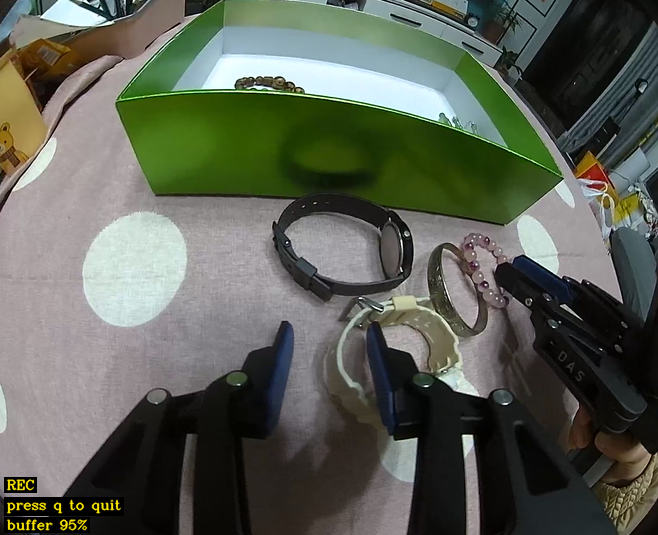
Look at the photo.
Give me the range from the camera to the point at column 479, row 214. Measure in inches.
7.0
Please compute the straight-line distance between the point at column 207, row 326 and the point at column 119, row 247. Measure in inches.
2.9
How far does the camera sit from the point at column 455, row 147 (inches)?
4.6
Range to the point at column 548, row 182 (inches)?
5.4
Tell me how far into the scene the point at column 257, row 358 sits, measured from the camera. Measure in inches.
3.7
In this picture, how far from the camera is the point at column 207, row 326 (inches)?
4.7
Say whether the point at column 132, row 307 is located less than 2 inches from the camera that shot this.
no
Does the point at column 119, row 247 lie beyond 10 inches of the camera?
no
